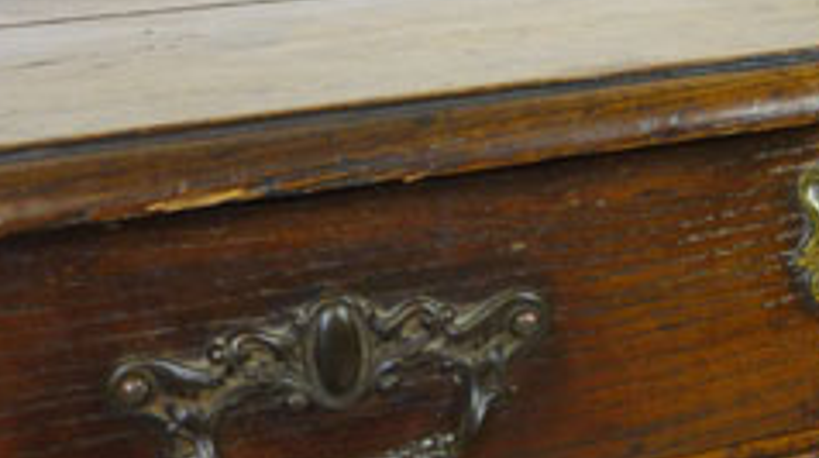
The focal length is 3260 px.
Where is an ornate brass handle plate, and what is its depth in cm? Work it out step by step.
Position in the image: (332, 380)
Edges: (115, 404), (541, 332)
Size in pixels = √((541 − 115)² + (404 − 332)²) = 432 px
Real size ≈ 11.5 cm
Distance from the camera = focal length × real size ÷ size in pixels = 3260 × 11.5 ÷ 432 = 86.8 cm
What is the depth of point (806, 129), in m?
0.915
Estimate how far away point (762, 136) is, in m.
0.910
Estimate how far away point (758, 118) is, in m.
0.892
